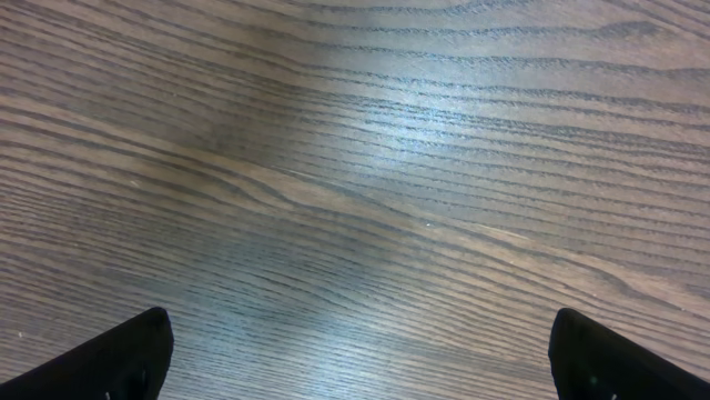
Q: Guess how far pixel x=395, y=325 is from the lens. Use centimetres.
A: 20
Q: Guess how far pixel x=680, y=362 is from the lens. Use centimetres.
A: 22
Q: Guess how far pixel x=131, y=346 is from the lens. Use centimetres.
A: 8
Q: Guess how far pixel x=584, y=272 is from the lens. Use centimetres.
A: 20
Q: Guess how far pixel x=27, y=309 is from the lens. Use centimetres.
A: 18
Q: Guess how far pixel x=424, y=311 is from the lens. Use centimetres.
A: 20
